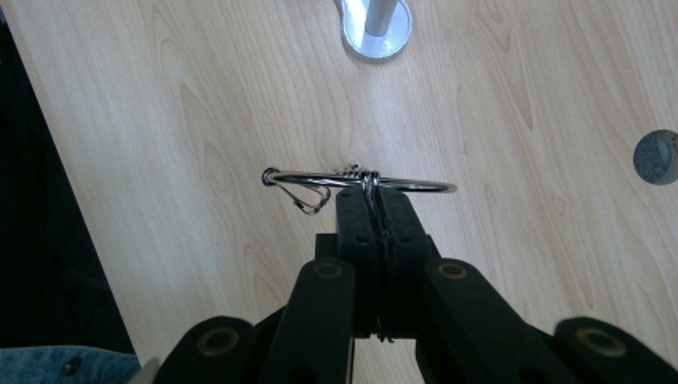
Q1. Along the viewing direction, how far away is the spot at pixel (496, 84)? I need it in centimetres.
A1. About 30.6 cm.

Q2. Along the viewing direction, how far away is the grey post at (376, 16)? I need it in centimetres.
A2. About 26.0 cm.

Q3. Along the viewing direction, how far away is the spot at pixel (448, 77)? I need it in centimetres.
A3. About 30.5 cm.

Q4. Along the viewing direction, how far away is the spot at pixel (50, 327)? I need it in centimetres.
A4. About 35.4 cm.

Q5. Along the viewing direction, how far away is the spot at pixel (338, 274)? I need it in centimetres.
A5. About 7.1 cm.

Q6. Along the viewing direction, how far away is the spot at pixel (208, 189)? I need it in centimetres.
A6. About 30.8 cm.

